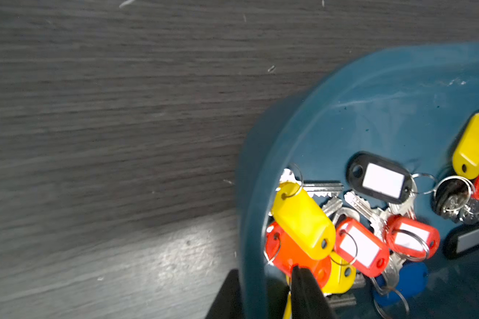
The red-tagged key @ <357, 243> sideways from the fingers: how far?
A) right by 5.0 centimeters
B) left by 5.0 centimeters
A
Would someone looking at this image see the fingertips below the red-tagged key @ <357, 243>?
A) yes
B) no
A
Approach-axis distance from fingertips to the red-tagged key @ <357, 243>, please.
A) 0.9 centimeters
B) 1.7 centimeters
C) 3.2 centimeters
C
